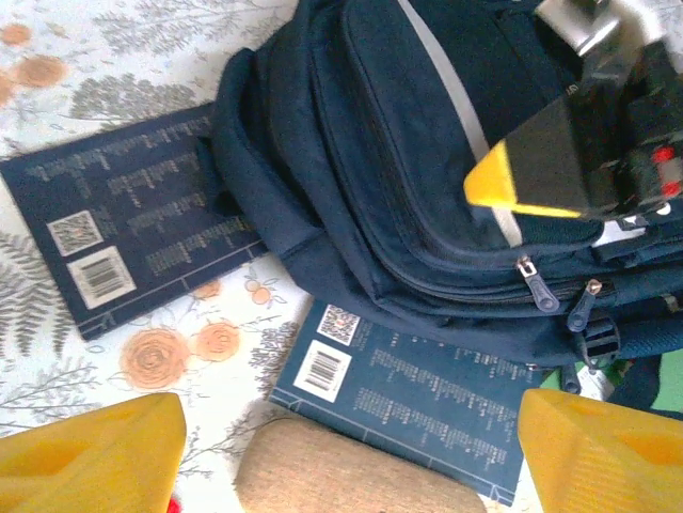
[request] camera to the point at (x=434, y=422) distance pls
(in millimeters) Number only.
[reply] 288
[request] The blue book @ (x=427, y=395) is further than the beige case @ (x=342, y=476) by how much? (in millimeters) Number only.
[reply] 53
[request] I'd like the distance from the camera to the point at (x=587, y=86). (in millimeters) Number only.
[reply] 202
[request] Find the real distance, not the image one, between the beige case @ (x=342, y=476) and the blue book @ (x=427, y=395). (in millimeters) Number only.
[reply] 85
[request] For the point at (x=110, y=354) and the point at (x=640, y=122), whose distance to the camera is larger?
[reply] point at (x=110, y=354)
